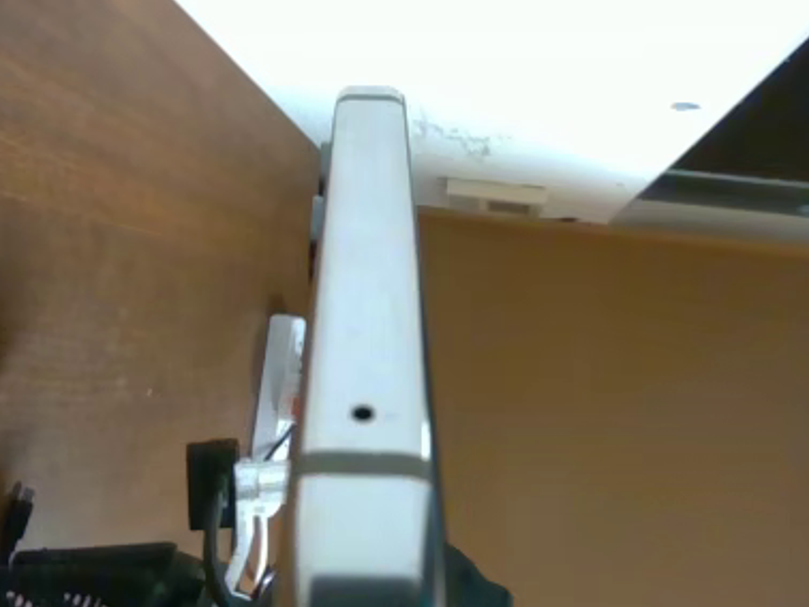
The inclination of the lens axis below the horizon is 8°.
